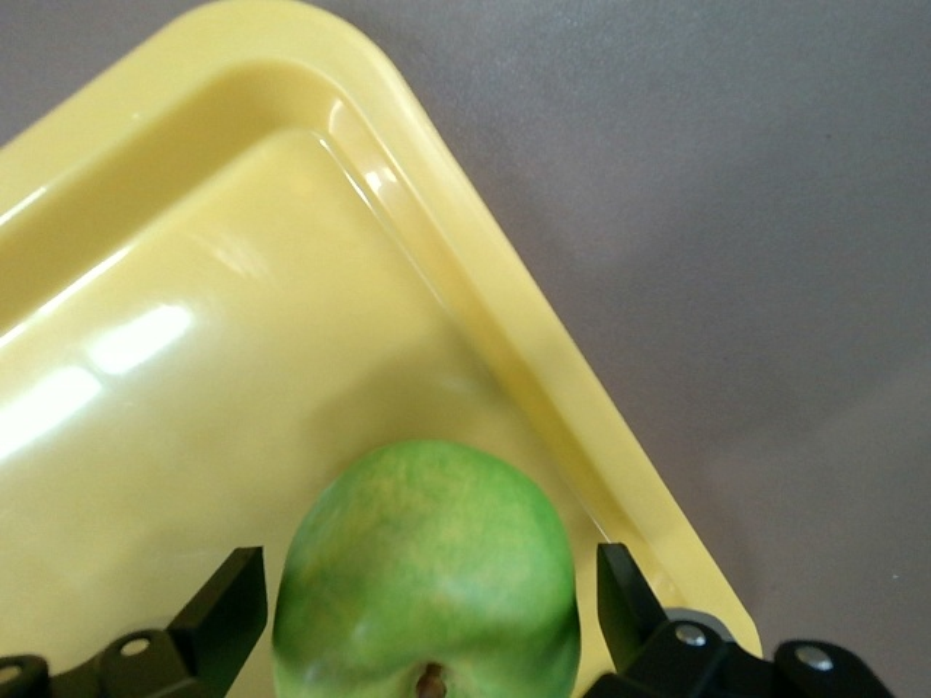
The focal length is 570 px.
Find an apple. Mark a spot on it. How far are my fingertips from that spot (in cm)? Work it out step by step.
Where the fingertips would meet: at (431, 556), depth ≈ 16.4 cm
Apple: at (425, 575), depth ≈ 12.1 cm
Ahead = object depth - fingertip depth = 12.1 - 16.4 = -4.3 cm
Right of the fingertips ≈ 0.1 cm
Down from the fingertips ≈ -1.1 cm
Total distance = √(ahead² + right² + down²) = √((-4.3)² + 0.1² + (-1.1)²) = 4.4 cm
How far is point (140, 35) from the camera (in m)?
0.15
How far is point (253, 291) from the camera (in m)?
0.16
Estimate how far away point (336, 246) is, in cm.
16.0
